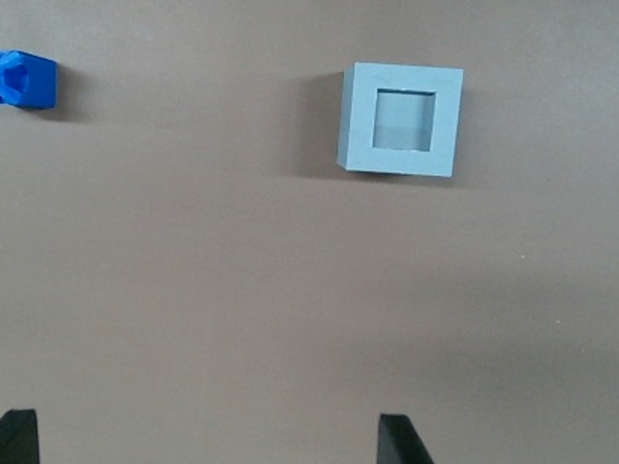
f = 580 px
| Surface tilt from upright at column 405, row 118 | 89 degrees |
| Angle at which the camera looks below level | 79 degrees |
